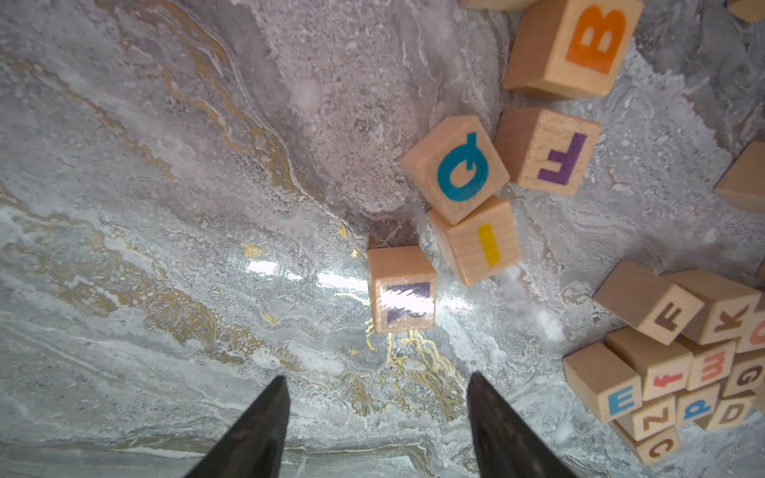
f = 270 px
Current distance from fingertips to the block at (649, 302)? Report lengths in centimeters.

16.1 cm.

